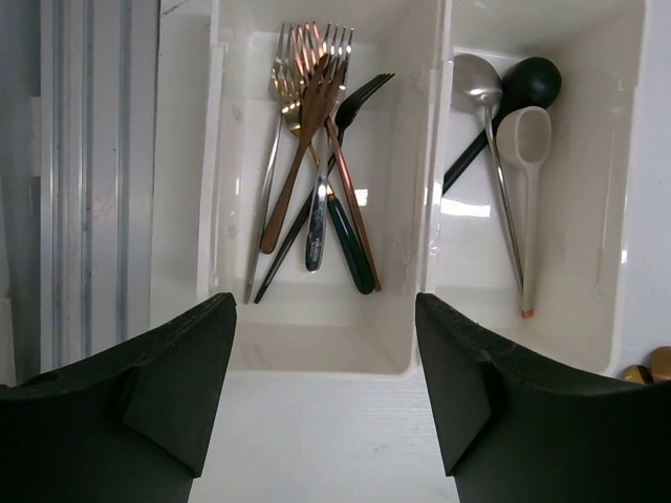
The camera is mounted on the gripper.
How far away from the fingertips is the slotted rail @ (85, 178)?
The fingertips are 29.2 centimetres from the slotted rail @ (85, 178).
